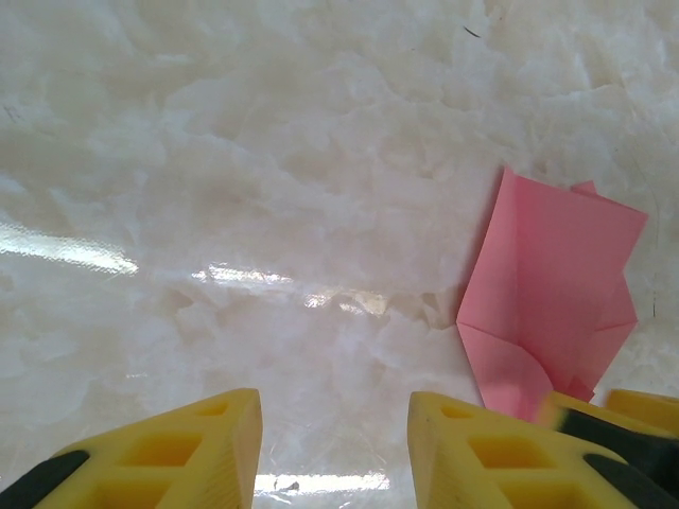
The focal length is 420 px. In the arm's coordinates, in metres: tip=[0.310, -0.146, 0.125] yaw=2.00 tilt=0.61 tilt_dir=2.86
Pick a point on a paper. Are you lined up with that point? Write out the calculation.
Paper: pixel (545, 318)
Where the gripper would land if lowered vertically: (236, 329)
Error right in the image ≈ 0.181 m
Error up in the image ≈ -0.003 m
Image right, in the arm's axes = (cos(yaw), sin(yaw)) = (cos(2.00), sin(2.00)) = (-0.416, 0.909)
Image up, in the arm's axes = (-sin(yaw), cos(yaw)) = (-0.909, -0.416)
Move = error right · image right + error up · image up = 0.181 · (-0.416, 0.909) + (-0.003) · (-0.909, -0.416) = (-0.073, 0.166) m
Target = tip + move = (0.310, -0.146) + (-0.073, 0.166) = (0.237, 0.020) m
Length of the move = √((-0.073)² + 0.166²) = 0.181 m
Lined up (within 0.02 m)? 0.181 ≥ 0.02, so no
